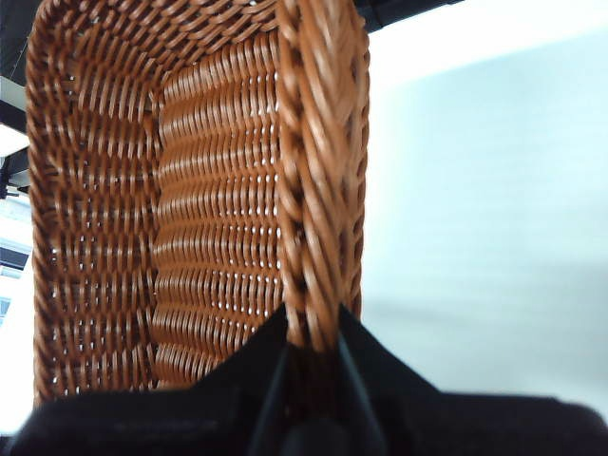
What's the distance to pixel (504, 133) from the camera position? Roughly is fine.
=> 33 centimeters.
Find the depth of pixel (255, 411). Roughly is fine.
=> 7 centimeters.
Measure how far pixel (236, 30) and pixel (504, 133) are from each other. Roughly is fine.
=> 22 centimeters.
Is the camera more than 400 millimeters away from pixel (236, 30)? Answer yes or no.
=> No.
